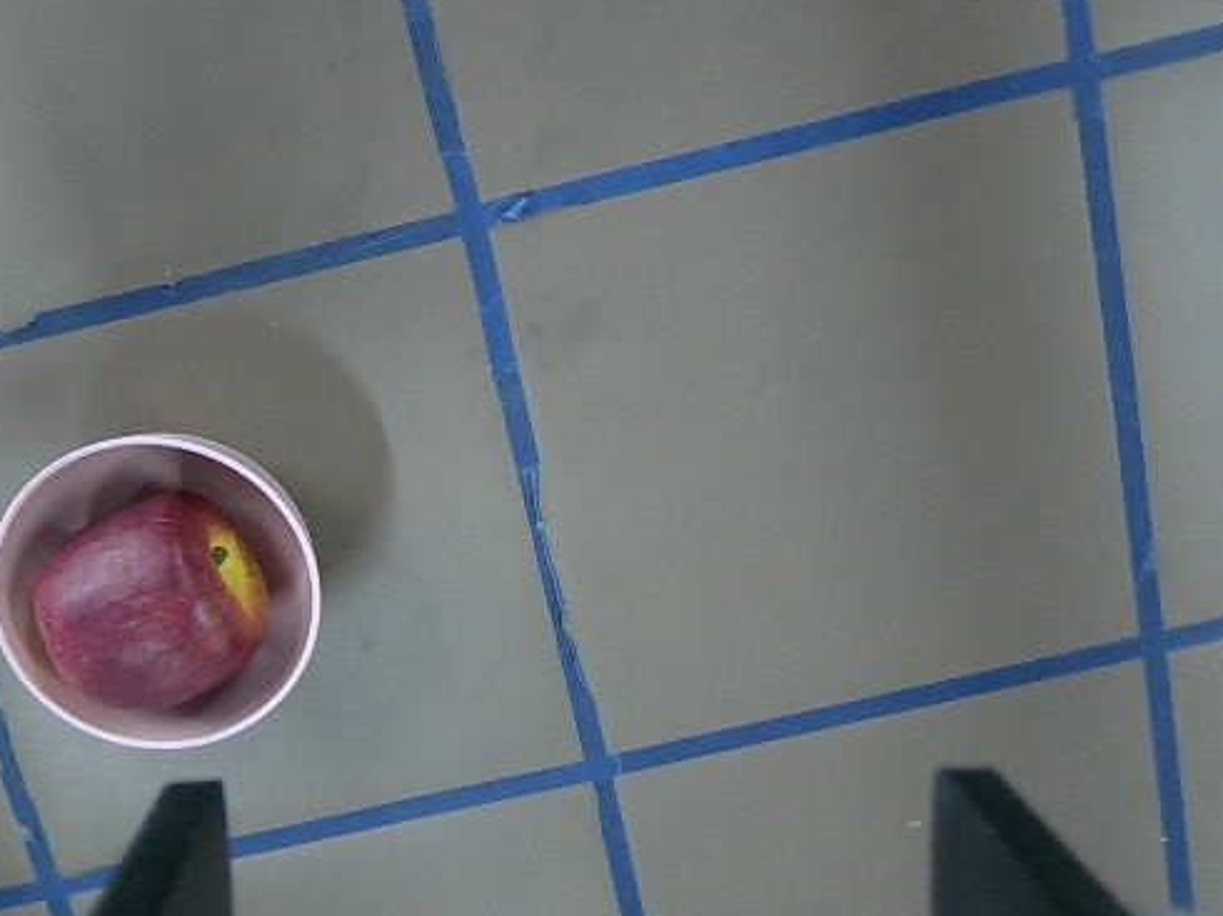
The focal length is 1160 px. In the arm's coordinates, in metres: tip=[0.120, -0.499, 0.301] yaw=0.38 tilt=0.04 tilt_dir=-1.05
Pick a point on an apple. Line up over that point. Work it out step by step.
Apple: at (148, 592)
Where the gripper would land: (518, 418)
Error right in the image ~ -0.135 m
Error up in the image ~ -0.050 m
Image right, in the arm's axes = (cos(yaw), sin(yaw)) = (cos(0.38), sin(0.38)) = (0.929, 0.371)
Image up, in the arm's axes = (-sin(yaw), cos(yaw)) = (-0.371, 0.929)
Move = error right * image right + error up * image up = -0.135 * (0.929, 0.371) + (-0.050) * (-0.371, 0.929) = (-0.107, -0.097) m
New position = tip + move = (0.120, -0.499) + (-0.107, -0.097) = (0.013, -0.596) m
Length of the move = sqrt((-0.107)**2 + (-0.097)**2) = 0.144 m
Already lined up (within 0.02 m)? 0.144 >= 0.02, so no
